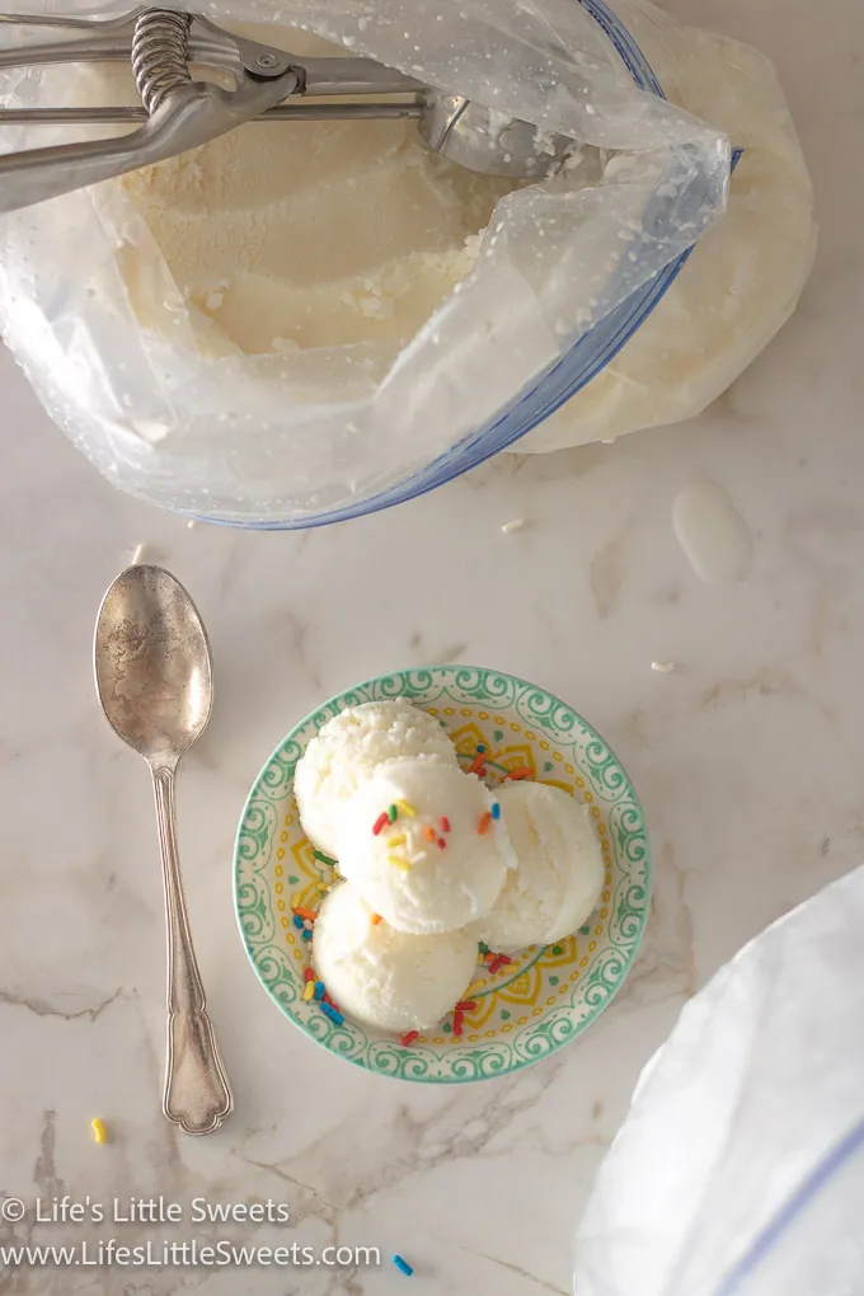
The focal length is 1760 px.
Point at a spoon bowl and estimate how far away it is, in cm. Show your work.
Pixel: (154, 663)
Opposite edges: (141, 566), (168, 762)
Apparent size = √((168 - 141)² + (762 - 566)²) = 198 px
True size ≈ 5.7 cm
Depth = focal length × true size / apparent size = 1760 × 5.7 / 198 = 50.7 cm
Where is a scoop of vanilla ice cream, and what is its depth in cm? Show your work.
Pixel: (425, 845)
Opposite edges: (367, 780), (484, 912)
Apparent size = √((484 - 367)² + (912 - 780)²) = 176 px
True size ≈ 4.6 cm
Depth = focal length × true size / apparent size = 1760 × 4.6 / 176 = 46.0 cm
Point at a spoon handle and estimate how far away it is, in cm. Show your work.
Pixel: (187, 998)
Opposite edges: (160, 770), (202, 1132)
Apparent size = √((202 - 160)² + (1132 - 770)²) = 364 px
True size ≈ 10.3 cm
Depth = focal length × true size / apparent size = 1760 × 10.3 / 364 = 49.8 cm
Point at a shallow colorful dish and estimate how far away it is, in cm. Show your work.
Pixel: (530, 977)
Opposite edges: (270, 992), (627, 779)
Apparent size = √((627 - 270)² + (992 - 779)²) = 416 px
True size ≈ 11.5 cm
Depth = focal length × true size / apparent size = 1760 × 11.5 / 416 = 48.7 cm
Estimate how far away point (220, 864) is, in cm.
50.8
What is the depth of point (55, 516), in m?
0.524
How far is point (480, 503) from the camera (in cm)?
51.9
